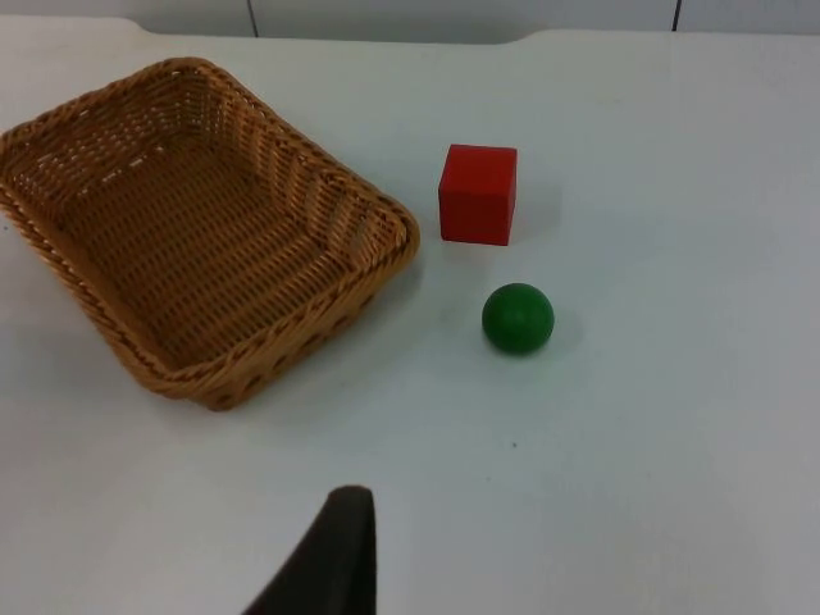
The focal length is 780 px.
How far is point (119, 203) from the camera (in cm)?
58.3
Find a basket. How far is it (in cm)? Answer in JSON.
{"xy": [397, 235], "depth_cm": 47.2}
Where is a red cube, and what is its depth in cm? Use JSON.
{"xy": [479, 192], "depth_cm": 50.7}
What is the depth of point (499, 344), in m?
0.468
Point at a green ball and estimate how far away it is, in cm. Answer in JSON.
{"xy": [518, 318], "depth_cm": 45.5}
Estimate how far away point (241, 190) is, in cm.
58.5
